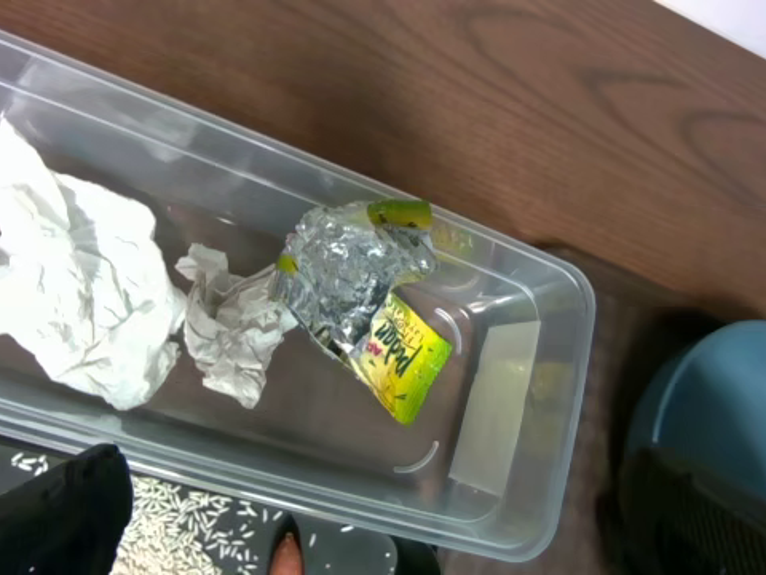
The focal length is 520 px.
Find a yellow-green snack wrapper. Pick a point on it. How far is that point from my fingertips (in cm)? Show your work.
Where the fingertips would meet: at (367, 471), depth: about 9.5 cm
Yellow-green snack wrapper: at (402, 353), depth: about 29.8 cm
Forward = object depth - fingertip depth = 29.8 - 9.5 = 20.3 cm
Right of the fingertips: about 1.8 cm
Down from the fingertips: about 0.4 cm
Distance = sqrt(forward^2 + right^2 + down^2) = sqrt(20.3^2 + 1.8^2 + 0.4^2) = 20.4 cm
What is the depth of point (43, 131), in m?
0.248
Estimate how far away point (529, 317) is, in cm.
27.5
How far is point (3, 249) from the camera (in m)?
0.231
